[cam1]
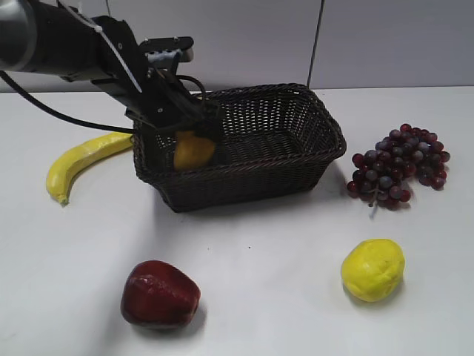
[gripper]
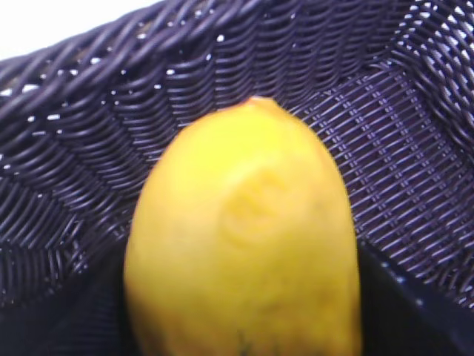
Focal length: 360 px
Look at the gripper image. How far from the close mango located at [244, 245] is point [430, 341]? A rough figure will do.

Roughly 41 mm.

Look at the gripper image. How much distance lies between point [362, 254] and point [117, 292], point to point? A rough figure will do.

Roughly 67 mm.

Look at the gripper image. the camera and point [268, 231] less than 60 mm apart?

No.

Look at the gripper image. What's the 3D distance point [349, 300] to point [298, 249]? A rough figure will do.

Roughly 21 mm.

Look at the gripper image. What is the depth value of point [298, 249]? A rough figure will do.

Roughly 90 mm.

